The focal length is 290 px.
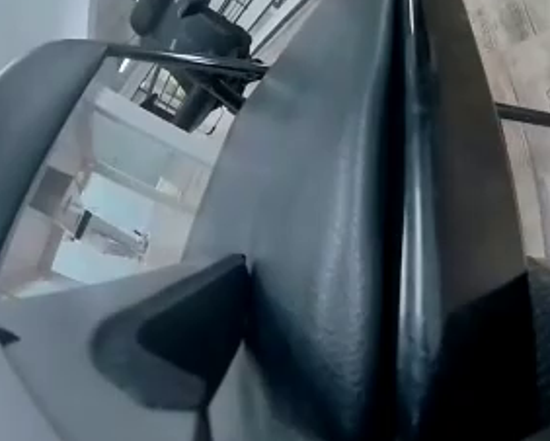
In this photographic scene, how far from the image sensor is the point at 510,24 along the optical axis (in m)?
0.43

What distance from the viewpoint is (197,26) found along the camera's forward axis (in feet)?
4.56

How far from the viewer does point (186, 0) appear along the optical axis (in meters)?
1.34

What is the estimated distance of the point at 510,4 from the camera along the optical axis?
429 mm

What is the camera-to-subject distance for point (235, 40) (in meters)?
1.28

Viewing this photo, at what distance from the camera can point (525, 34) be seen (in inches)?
15.42

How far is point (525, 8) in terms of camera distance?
1.280 feet

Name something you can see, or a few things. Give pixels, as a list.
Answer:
- seat (387, 211)

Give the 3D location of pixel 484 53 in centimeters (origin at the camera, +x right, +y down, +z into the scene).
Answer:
(48.1, -36.9, 48.9)

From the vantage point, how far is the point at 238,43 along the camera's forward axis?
1.26 meters
